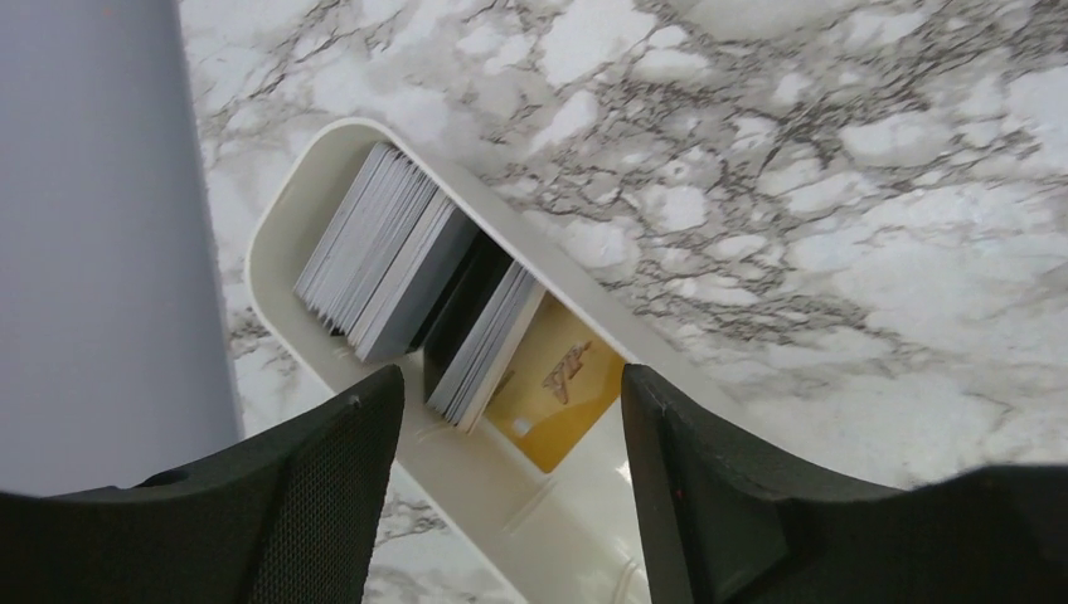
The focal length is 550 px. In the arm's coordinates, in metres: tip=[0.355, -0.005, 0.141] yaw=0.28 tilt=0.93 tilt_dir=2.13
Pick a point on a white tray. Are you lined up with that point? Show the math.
White tray: at (551, 525)
Where the gripper would land if lowered straight down: (610, 348)
Offset right in the picture ≈ -0.023 m
Offset up in the picture ≈ -0.082 m
Picture right, in the arm's axes = (cos(yaw), sin(yaw)) = (cos(0.28), sin(0.28)) = (0.961, 0.276)
Picture up, in the arm's axes = (-sin(yaw), cos(yaw)) = (-0.276, 0.961)
Move = offset right × picture right + offset up × picture up = -0.023 × (0.961, 0.276) + (-0.082) × (-0.276, 0.961) = (0.001, -0.085) m
New position = tip + move = (0.355, -0.005) + (0.001, -0.085) = (0.356, -0.090) m
Length of the move = √(0.001² + (-0.085)²) = 0.085 m
Lined up (within 0.02 m)? 0.085 ≥ 0.02, so no
